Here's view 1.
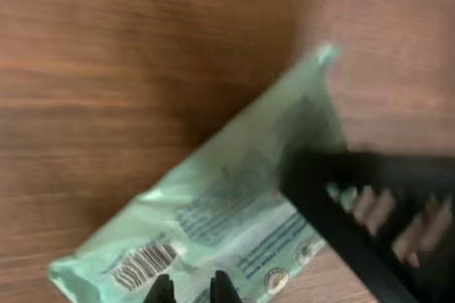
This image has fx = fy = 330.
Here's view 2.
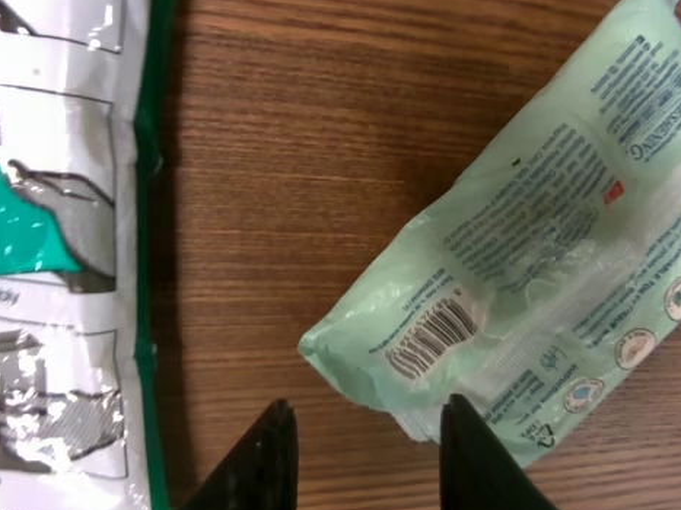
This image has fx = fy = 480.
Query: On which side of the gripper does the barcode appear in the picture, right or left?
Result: right
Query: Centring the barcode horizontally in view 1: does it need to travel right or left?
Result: right
